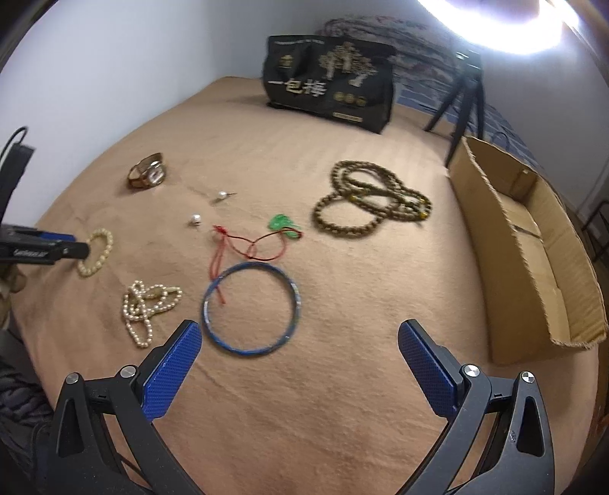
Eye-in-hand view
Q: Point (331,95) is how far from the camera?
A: 317 millimeters.
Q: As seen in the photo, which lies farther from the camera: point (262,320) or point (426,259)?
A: Point (426,259).
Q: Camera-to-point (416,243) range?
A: 192 millimeters.
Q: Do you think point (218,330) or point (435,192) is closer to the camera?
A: Point (218,330).
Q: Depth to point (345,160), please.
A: 262 millimeters.
